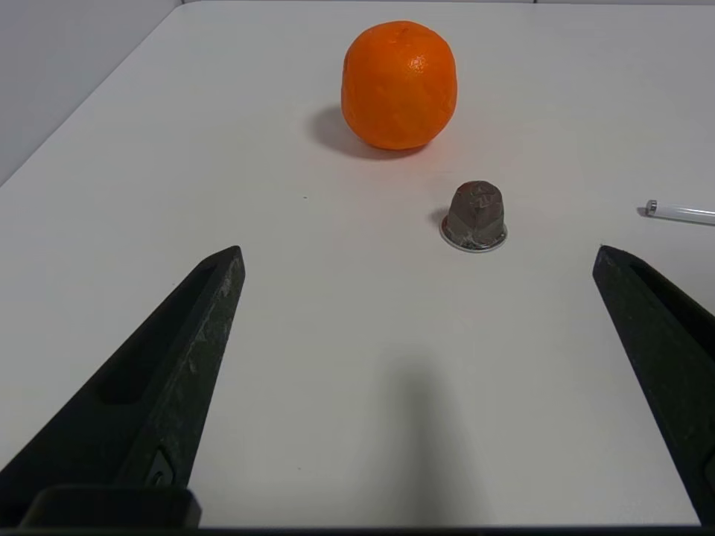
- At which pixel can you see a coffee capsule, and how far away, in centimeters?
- x=474, y=216, 27.2 cm
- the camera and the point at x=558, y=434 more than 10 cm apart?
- Yes.
